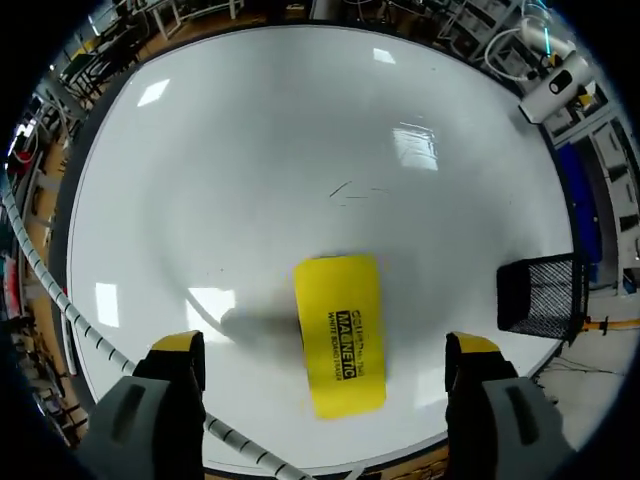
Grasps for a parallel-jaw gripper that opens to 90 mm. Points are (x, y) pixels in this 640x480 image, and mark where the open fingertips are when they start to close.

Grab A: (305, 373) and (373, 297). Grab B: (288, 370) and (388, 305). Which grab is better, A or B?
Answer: B

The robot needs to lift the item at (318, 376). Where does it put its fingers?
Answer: [[286, 342], [389, 328]]

